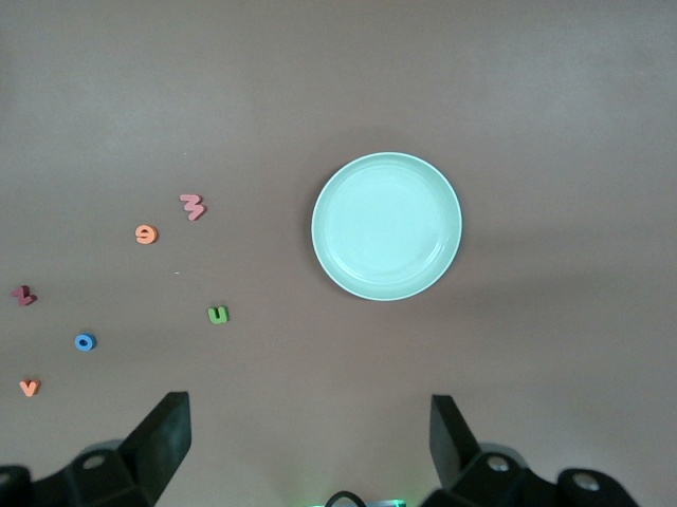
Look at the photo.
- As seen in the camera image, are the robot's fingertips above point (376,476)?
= yes
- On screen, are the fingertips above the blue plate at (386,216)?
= no
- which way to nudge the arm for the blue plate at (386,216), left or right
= right
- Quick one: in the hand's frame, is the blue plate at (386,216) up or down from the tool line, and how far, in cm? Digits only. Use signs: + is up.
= 6.7
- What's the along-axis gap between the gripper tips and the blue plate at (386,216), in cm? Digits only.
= 40.2
